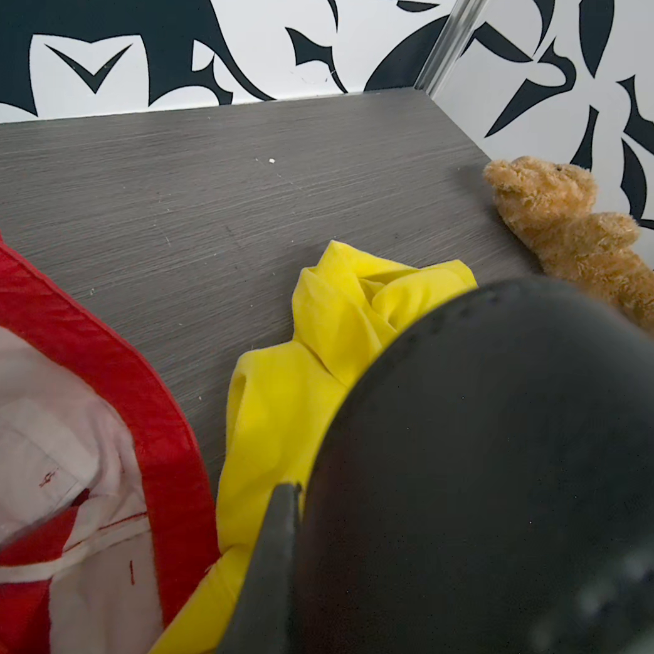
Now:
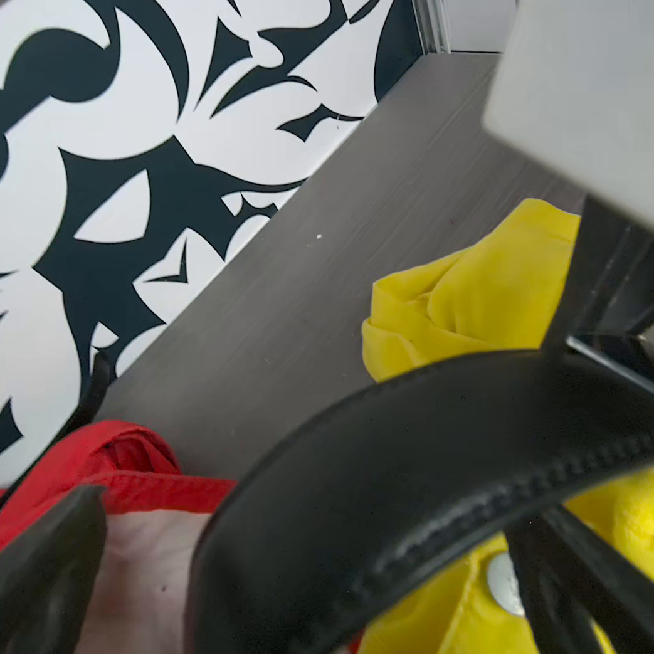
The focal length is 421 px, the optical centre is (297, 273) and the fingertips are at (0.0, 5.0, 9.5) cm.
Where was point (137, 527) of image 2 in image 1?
out of view
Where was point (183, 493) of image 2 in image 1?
[67, 328]
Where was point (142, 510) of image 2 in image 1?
out of view
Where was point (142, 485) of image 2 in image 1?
[22, 283]
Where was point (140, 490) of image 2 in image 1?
[12, 289]
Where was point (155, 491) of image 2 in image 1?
[31, 302]
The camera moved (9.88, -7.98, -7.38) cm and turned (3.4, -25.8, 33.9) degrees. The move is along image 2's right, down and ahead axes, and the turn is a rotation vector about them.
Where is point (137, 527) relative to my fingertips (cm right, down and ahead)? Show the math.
In image 1: out of view, so can't triangulate
Depth ≈ 30.5 cm
Right of the camera ≈ -11.6 cm
Down from the camera ≈ 17.3 cm
Offset = (right, down, depth) - fingertips = (-11.6, 17.3, 30.5) - (0.0, 5.0, 9.5) = (-11.6, 12.3, 21.0) cm
Between the fingers? no
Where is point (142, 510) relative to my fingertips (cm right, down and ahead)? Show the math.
In image 1: out of view, so can't triangulate
Depth ≈ 30.2 cm
Right of the camera ≈ -11.2 cm
Down from the camera ≈ 15.9 cm
Offset = (right, down, depth) - fingertips = (-11.2, 15.9, 30.2) - (0.0, 5.0, 9.5) = (-11.2, 10.9, 20.7) cm
Between the fingers? no
